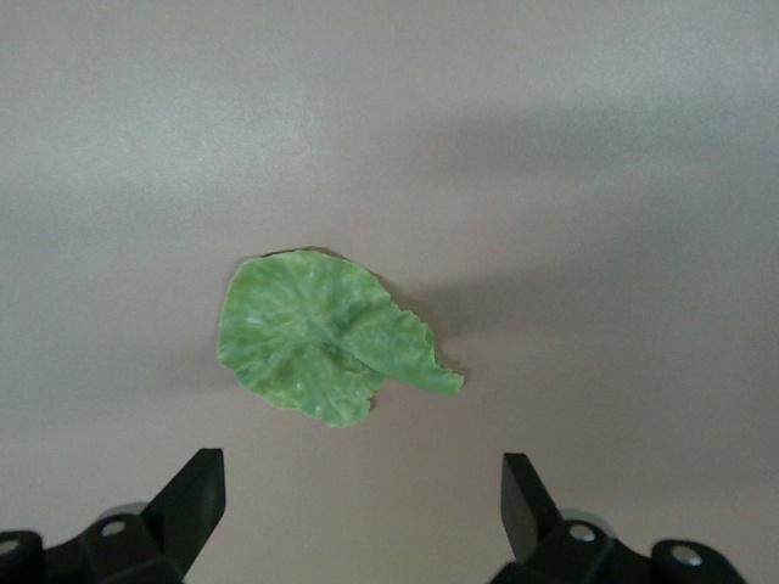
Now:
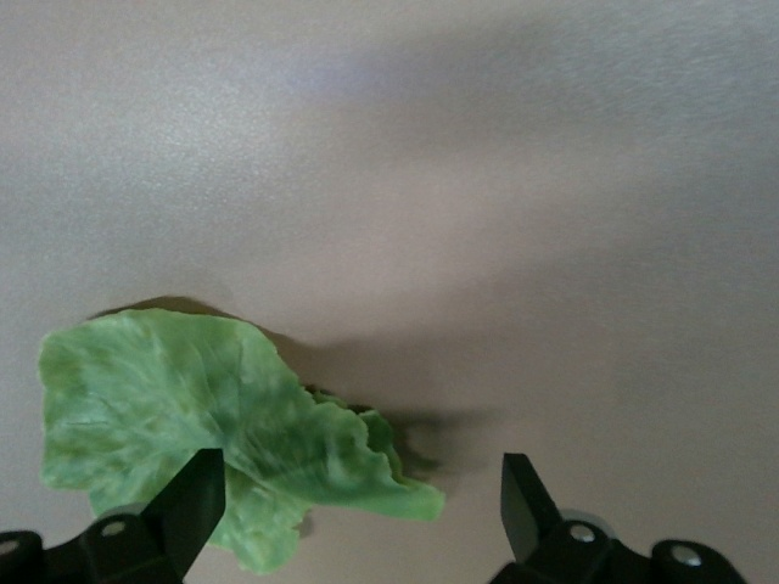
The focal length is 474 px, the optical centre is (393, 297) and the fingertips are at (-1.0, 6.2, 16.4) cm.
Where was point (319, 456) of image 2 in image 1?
[395, 345]
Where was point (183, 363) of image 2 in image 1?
[322, 285]
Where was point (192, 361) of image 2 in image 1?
[327, 285]
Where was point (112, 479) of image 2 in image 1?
[256, 362]
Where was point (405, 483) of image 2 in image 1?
[441, 367]
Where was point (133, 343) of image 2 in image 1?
[297, 270]
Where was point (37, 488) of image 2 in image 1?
[212, 361]
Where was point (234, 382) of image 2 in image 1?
[347, 300]
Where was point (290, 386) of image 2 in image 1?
[384, 301]
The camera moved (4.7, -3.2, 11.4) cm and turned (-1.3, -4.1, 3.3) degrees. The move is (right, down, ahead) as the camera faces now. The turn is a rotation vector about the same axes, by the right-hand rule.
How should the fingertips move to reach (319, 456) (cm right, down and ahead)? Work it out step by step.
Match in image 1: (395, 345)
Lens distortion: small
With the camera's turn undone = (395, 345) rotated by (1.3, 4.1, -3.3) degrees = (431, 333)
Parallax in y = 333 - 456 = -123 px
Pixels from centre = 333 - 297 = 36 px
Depth = (focal length · move down - pixels from centre · move ahead) / parallax = (474 · (-3.2) - 36 · 11.4) / (-123) = (-1516.8 - 410.4) / (-123) = -1927.2 / (-123) = 15.7 cm
Right of the camera = (x - centre x) · depth / focal length = (319 - 393) · 15.7 / 474 = -2.5 cm
Down from the camera = (y - centre y) · depth / focal length = (456 - 297) · 15.7 / 474 = 5.3 cm
From the fingertips = (right, down, depth) - fingertips = (-2.5, 5.3, 15.7) - (-1.0, 6.2, 16.4) = (-1.5, -0.9, -0.7) cm
Between the fingers? maybe
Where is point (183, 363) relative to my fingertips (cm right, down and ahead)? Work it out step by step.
Match in image 1: (322, 285)
Lens distortion: small
With the camera's turn undone = (322, 285) rotated by (1.3, 4.1, -3.3) degrees = (355, 277)
Parallax in x = 355 - 183 = 172 px
Pixels from centre = 355 - 393 = -38 px
Depth = (focal length · move right - pixels from centre · move ahead) / parallax = (474 · 4.7 - (-38) · 11.4) / 172 = (2227.8 - (-433.2)) / 172 = 2661 / 172 = 15.5 cm
Right of the camera = (x - centre x) · depth / focal length = (183 - 393) · 15.5 / 474 = -6.9 cm
Down from the camera = (y - centre y) · depth / focal length = (363 - 297) · 15.5 / 474 = 2.2 cm
From the fingertips = (right, down, depth) - fingertips = (-6.9, 2.2, 15.5) - (-1.0, 6.2, 16.4) = (-5.9, -4.0, -0.9) cm
Between the fingers? no
